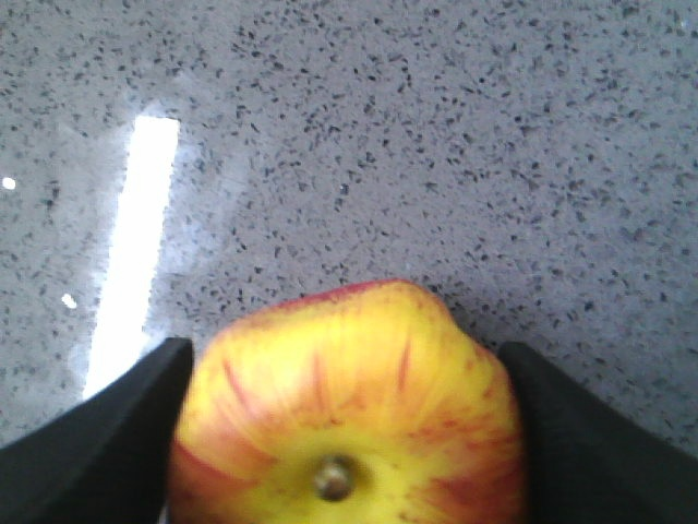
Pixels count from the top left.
1. How far does pixel (322, 69) sit from the apple at (350, 381)? (in millimetres)
About 106 mm
2. Looking at this photo, would you say the apple at (350, 381) is nearer to the camera than pixel (587, 202)?
Yes
3. Going by depth from the camera, is pixel (344, 499) the nearer one relative to pixel (322, 69)?
Yes
4. Tell me the distance from the viewpoint to pixel (467, 63). (in millimetres)
About 156 mm
5. camera distance: pixel (533, 293) less than pixel (300, 325)?
No
6. How far is pixel (344, 499) from pixel (300, 325)? (in millimetres)
About 28 mm
7. If you measured straight from pixel (467, 63) to pixel (587, 202) with a ruler, what would you get? (in millimetres)
About 52 mm
8. Give me the depth of pixel (305, 183). (in millimetres)
About 155 mm
